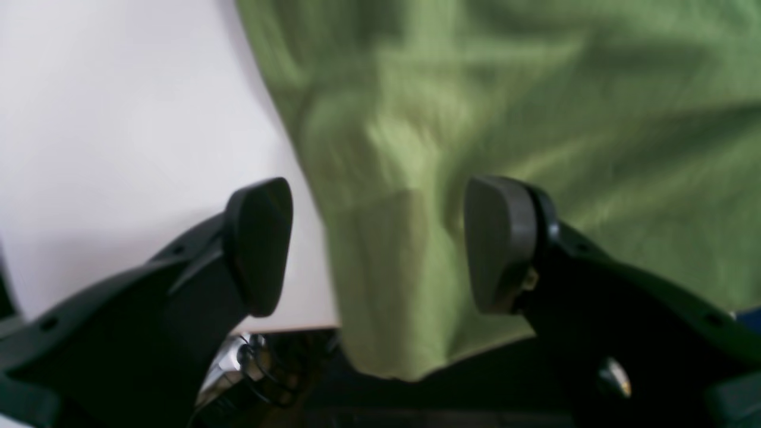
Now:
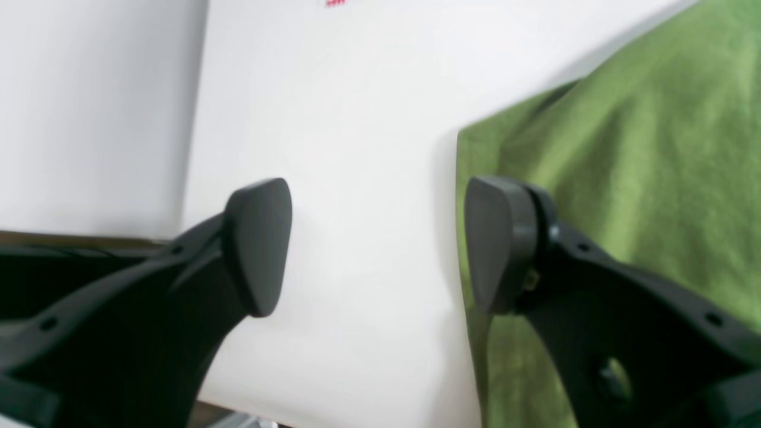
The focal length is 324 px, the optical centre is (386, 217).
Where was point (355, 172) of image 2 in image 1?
[152, 24]
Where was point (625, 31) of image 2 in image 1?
out of view
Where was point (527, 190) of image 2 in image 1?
on the gripper
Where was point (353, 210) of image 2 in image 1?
[163, 76]
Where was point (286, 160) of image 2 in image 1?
[69, 37]
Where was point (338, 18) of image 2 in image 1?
out of view
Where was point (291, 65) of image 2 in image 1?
out of view
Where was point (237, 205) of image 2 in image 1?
on the gripper
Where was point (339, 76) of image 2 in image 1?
out of view
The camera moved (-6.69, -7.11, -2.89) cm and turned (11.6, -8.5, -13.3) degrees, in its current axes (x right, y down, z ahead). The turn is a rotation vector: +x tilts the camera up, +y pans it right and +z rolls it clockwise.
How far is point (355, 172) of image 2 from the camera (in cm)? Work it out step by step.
Same point in image 1: (152, 24)
Lens distortion: small
Without the rotation = (152, 24) rotated by (-11.6, 8.5, 13.3) degrees = (270, 80)
Shift in y = 80 − 172 = -92 px
Pixels from centre = 80 − 217 = -137 px
Depth = (focal length × move down − pixels from centre × move ahead) / shift = (324 × (-7.11) − (-137) × (-2.89)) / (-92) = (-2303.64 − 395.93) / (-92) = -2699.57 / (-92) = 29.3 cm
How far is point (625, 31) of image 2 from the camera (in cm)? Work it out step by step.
Same point in image 1: out of view, so can't triangulate
Estimated depth ≈ 21.3 cm
